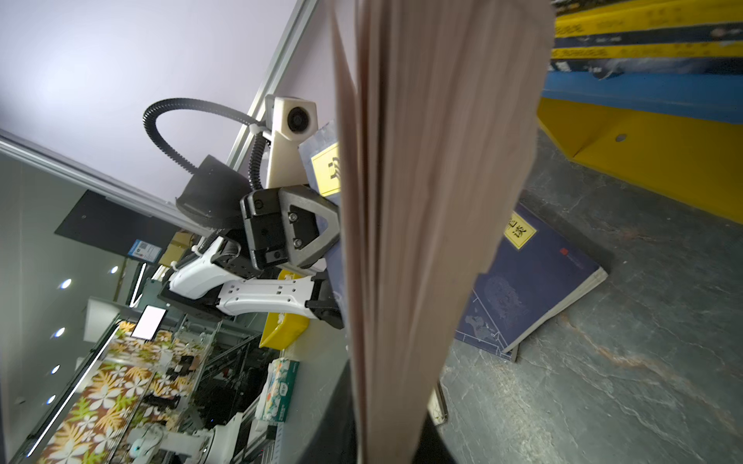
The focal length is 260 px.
Prompt: Which way should the gripper move sideways to bump into the book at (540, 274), right or left, from the camera's view?
Response: right

Prompt: Do you disagree or agree: the gripper isn't to the right of the book in the wrist camera image.
Response: agree

